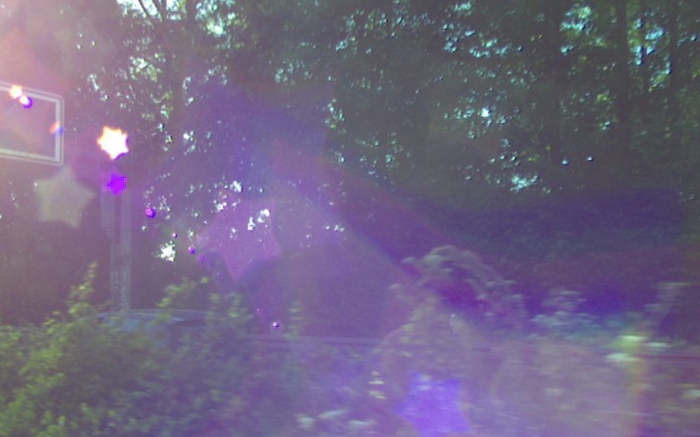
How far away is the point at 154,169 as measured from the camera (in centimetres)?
2747

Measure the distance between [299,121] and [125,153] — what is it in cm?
888

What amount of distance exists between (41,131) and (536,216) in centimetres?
1329

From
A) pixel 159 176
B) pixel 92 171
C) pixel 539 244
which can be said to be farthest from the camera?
pixel 159 176

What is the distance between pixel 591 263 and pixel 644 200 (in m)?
1.64

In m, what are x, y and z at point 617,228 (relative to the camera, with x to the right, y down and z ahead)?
(5.41, 0.23, 18.93)

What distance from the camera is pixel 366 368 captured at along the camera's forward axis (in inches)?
149

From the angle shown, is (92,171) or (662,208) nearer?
(662,208)

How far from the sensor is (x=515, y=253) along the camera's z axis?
19823 millimetres

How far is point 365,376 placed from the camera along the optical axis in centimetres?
383

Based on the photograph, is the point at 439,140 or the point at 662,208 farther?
the point at 439,140

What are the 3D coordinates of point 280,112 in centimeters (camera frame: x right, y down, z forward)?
(-192, -279, 2403)

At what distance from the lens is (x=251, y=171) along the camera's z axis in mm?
22912

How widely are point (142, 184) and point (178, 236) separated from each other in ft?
6.43

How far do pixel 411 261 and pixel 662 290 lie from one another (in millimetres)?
5906

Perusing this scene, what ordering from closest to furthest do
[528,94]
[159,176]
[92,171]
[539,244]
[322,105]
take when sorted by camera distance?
1. [539,244]
2. [322,105]
3. [528,94]
4. [92,171]
5. [159,176]

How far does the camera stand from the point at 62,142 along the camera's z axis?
23.8 m

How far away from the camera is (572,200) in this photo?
1908 centimetres

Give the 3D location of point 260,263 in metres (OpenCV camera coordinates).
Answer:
(-2.46, 1.19, 23.91)

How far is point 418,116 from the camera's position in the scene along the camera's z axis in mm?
25320

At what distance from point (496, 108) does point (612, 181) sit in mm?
9451

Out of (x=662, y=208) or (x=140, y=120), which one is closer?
(x=662, y=208)

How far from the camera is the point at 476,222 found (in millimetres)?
21178
